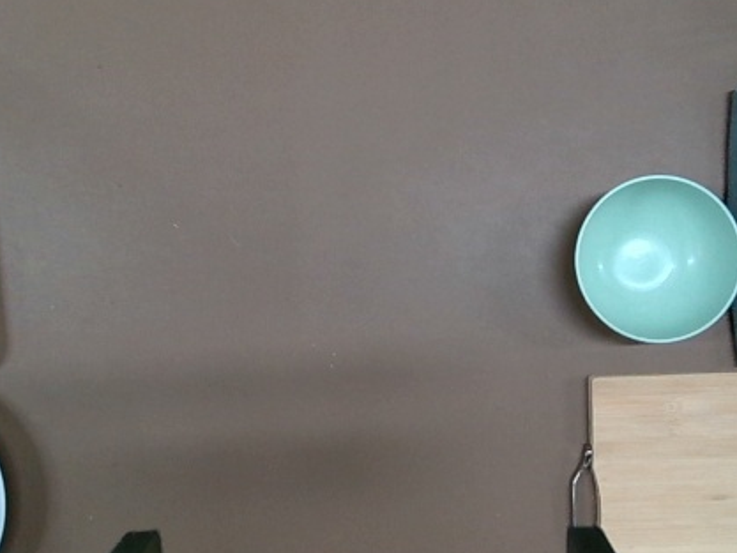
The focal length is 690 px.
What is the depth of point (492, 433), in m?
0.601
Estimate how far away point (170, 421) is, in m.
0.614
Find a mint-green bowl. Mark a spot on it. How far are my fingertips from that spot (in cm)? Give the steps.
Where the fingertips would meet: at (367, 539), depth: about 16.4 cm
Mint-green bowl: at (658, 257), depth: about 58.1 cm
Ahead = object depth - fingertip depth = 58.1 - 16.4 = 41.7 cm
Right of the fingertips: about 22.0 cm
Down from the fingertips: about -8.8 cm
Total distance = sqrt(ahead^2 + right^2 + down^2) = sqrt(41.7^2 + 22.0^2 + (-8.8)^2) = 48.0 cm
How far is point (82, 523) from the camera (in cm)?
62.0
